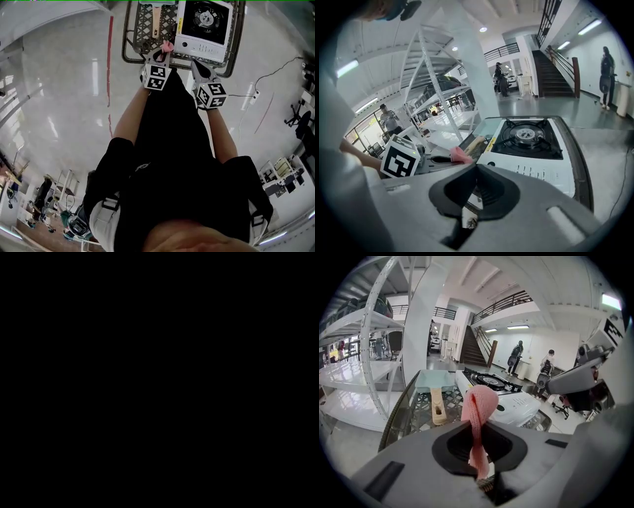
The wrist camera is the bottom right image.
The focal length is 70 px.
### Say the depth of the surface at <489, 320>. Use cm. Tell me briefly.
It's 330.6 centimeters away.

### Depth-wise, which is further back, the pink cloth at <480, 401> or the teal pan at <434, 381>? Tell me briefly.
The teal pan is more distant.

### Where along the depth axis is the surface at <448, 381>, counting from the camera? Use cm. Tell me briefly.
It's roughly 36.5 centimeters from the lens.

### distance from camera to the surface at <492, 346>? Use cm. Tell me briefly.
I'd estimate 312.5 centimeters.

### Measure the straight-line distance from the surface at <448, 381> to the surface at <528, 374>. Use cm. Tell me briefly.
Around 352.4 centimeters, point to point.

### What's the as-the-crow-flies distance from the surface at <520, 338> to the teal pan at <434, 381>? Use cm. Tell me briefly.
Just about 416.4 centimeters.

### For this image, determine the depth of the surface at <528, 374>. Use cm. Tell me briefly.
Maybe 289.3 centimeters.

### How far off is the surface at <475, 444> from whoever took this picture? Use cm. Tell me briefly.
Maybe 8.7 centimeters.

